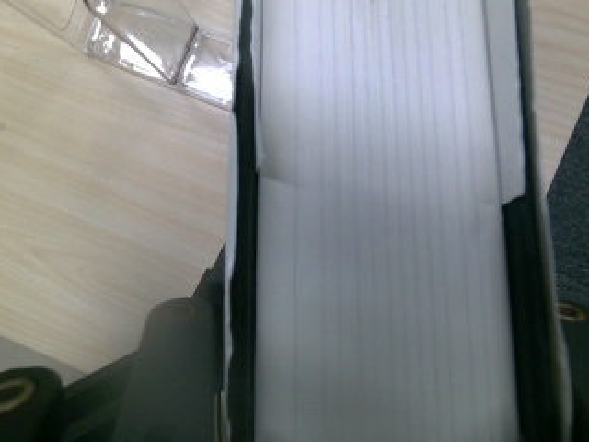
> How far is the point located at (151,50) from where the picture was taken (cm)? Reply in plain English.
Measured from the camera, the point located at (151,50) is 29.8 cm away.
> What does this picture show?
A long white object with fine lengthwise lines sits between dark, pale-edged sides, above a light wood-grain surface with a clear plastic item on it.
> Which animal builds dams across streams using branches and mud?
The beaver builds dams across streams.
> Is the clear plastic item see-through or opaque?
It is see-through.
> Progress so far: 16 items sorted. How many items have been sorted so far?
16 items have been sorted.
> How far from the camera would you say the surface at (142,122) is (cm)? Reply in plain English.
In camera coordinates, the surface at (142,122) has a depth of 30.1 cm.
